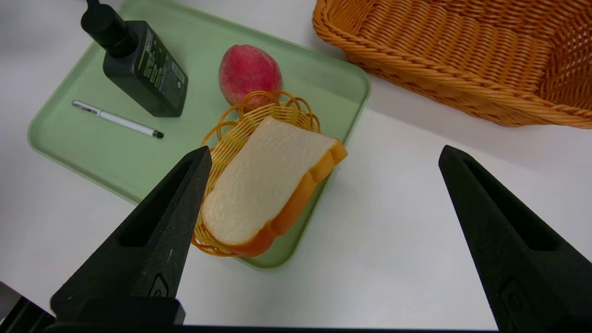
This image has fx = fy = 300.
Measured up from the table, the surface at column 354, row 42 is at 8 cm.
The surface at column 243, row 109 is 4 cm above the table.
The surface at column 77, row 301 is 27 cm above the table.
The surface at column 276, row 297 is 0 cm above the table.
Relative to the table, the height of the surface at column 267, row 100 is 5 cm.
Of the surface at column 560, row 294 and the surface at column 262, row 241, the surface at column 560, row 294 is higher.
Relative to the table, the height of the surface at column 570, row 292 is 26 cm.
